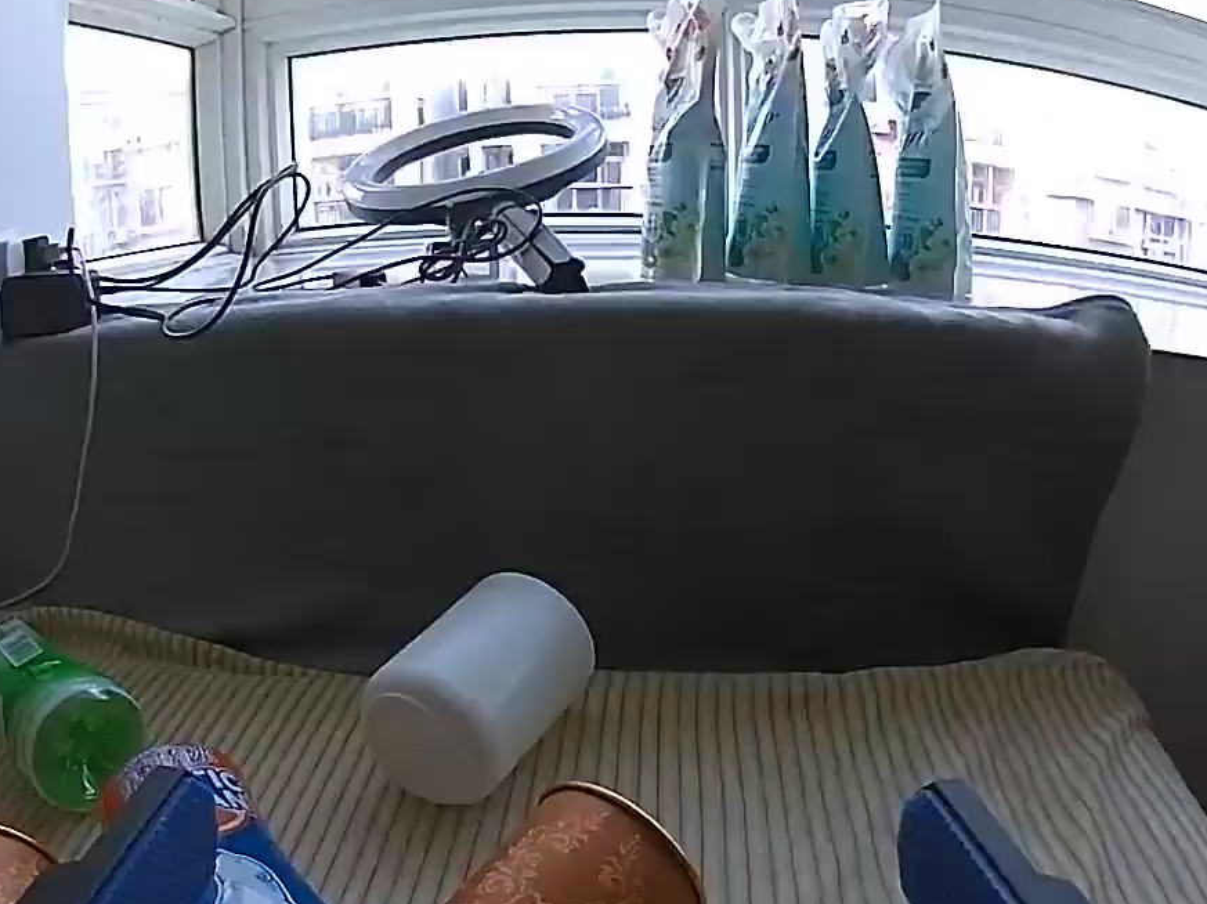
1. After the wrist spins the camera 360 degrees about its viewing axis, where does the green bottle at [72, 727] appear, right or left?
left
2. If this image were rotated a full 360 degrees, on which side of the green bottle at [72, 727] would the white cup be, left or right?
right
